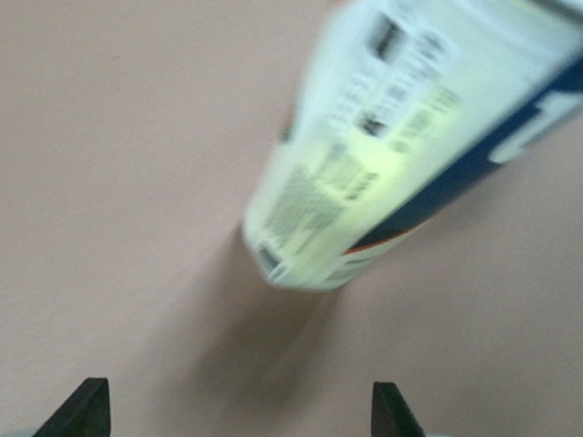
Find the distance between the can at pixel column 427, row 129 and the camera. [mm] 124
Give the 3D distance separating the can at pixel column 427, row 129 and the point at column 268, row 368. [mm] 165
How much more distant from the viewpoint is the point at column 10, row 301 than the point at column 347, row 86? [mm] 88
